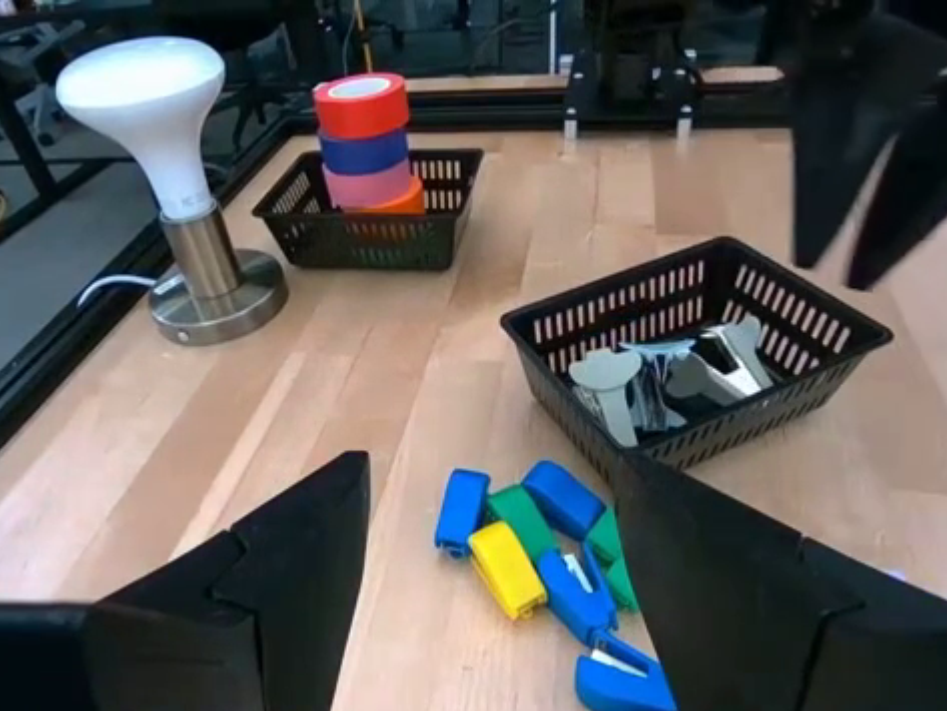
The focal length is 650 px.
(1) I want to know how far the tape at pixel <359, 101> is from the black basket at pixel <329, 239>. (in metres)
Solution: Estimated: 0.10 m.
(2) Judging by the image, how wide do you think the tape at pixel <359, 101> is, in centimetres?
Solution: I'd say 6 cm.
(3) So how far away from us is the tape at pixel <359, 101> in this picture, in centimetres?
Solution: Depth: 43 cm.
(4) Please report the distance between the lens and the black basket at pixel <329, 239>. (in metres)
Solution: I'd say 0.48 m.
